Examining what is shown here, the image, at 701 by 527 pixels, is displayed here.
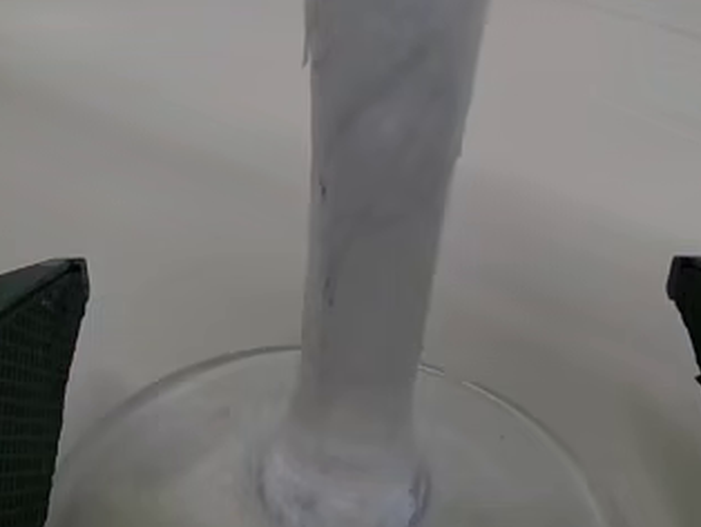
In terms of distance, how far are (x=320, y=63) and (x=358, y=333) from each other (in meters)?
0.027

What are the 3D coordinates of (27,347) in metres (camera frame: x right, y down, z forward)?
(-0.030, 0.008, 0.080)

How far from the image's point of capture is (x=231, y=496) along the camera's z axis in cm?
11.1

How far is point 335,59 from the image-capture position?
6.7 centimetres

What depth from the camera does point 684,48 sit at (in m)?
0.253

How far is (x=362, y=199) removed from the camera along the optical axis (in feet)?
0.238

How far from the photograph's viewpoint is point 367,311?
81mm

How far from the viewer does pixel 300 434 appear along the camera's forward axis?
0.347ft

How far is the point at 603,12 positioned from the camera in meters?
0.268

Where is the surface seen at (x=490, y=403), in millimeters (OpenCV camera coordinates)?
(19, 19, 125)

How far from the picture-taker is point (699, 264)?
0.099 meters

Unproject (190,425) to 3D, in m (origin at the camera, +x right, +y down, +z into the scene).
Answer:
(-0.022, 0.022, 0.120)

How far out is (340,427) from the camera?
0.101m
